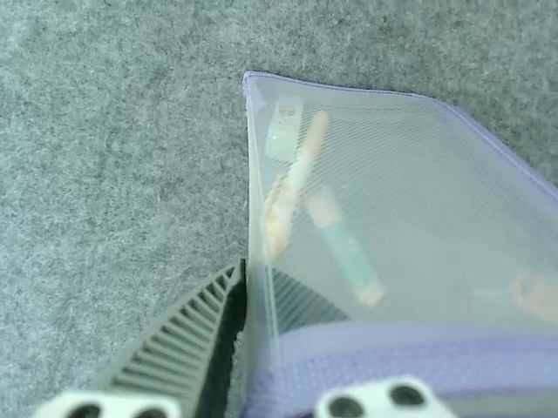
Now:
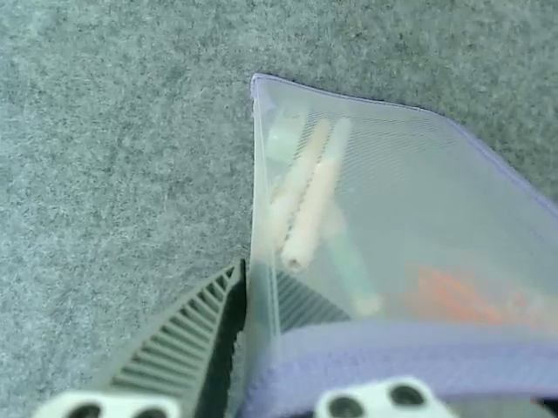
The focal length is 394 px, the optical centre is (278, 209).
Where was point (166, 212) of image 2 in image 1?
[160, 214]
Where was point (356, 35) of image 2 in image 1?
[338, 21]
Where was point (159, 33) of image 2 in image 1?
[140, 35]
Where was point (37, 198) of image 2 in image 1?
[31, 209]
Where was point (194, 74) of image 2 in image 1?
[178, 73]
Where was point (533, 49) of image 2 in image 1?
[522, 21]
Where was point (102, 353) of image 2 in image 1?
[107, 358]
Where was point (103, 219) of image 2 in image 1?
[97, 225]
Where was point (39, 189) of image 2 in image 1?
[32, 200]
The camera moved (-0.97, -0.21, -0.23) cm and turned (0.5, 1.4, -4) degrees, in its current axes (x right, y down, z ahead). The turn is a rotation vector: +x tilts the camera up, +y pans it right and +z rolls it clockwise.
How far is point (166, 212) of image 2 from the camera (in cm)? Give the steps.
Match in image 1: (160, 214)
Lens distortion: small
Corrected for the turn = (160, 214) rotated by (-0.5, -1.4, 4) degrees = (149, 209)
Parallax in x = 149 - 166 = -17 px
Pixels from centre = 149 - 278 = -129 px
Depth = (focal length * move right - pixels from centre * move ahead) / parallax = (394 * (-0.97) - (-129) * (-0.23)) / (-17) = (-382.18 - 29.67) / (-17) = -411.85 / (-17) = 24.2 cm
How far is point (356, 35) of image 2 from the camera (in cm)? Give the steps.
Match in image 1: (338, 21)
Lens distortion: small
Corrected for the turn = (338, 21) rotated by (-0.5, -1.4, 4) degrees = (341, 30)
Parallax in x = 341 - 356 = -15 px
Pixels from centre = 341 - 278 = 63 px
Depth = (focal length * move right - pixels from centre * move ahead) / parallax = (394 * (-0.97) - 63 * (-0.23)) / (-15) = (-382.18 - (-14.49)) / (-15) = -367.69 / (-15) = 24.5 cm
